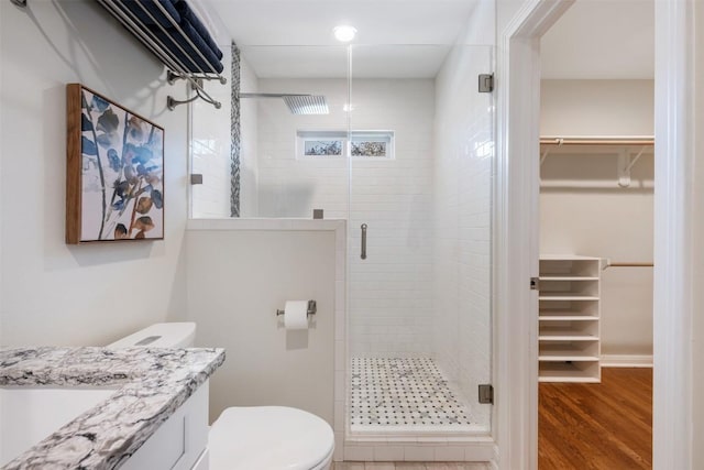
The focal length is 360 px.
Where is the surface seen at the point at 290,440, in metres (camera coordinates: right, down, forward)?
(-0.21, 0.71, 1.23)

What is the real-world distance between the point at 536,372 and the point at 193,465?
141 cm

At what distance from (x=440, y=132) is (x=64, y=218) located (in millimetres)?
2251

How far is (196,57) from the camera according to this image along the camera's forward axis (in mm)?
1450

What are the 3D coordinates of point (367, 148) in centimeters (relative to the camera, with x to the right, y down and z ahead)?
(11, -63, 256)

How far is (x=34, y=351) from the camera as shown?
0.81 meters

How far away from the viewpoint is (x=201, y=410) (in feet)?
2.47

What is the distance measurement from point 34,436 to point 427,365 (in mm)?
2304

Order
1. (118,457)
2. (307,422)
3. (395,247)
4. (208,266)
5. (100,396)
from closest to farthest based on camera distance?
(118,457)
(100,396)
(307,422)
(208,266)
(395,247)

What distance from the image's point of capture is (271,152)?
226 centimetres

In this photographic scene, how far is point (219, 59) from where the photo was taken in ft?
5.25

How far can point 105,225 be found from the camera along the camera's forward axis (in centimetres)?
117

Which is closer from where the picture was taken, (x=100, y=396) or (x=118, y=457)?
(x=118, y=457)

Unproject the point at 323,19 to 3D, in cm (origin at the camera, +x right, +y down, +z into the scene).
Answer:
(-18, -137, 226)

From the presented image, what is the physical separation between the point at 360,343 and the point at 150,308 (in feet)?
4.92

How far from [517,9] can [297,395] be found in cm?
205

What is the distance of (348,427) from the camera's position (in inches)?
72.2

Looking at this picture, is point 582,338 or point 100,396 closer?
point 100,396

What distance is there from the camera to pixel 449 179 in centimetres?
246

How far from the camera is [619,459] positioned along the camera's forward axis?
6.02ft

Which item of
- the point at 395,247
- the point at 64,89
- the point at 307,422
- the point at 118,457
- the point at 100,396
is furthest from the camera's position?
the point at 395,247

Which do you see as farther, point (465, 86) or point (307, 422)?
point (465, 86)

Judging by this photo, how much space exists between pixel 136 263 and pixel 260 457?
34.0 inches
